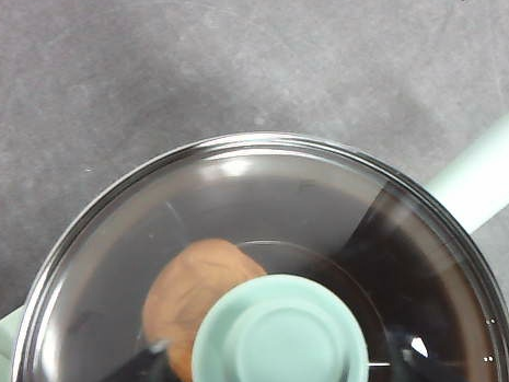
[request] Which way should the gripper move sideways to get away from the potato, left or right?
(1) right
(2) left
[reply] 1
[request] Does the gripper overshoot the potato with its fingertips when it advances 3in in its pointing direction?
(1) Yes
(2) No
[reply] 1
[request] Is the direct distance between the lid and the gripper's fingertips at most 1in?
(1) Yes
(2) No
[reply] 1
